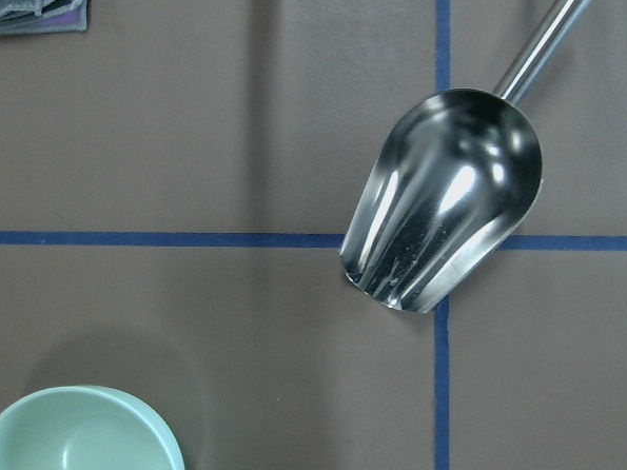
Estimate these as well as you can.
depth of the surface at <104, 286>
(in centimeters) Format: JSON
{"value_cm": 35.8}
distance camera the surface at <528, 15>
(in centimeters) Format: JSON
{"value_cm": 34.0}
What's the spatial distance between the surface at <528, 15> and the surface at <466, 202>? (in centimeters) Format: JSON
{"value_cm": 14.6}
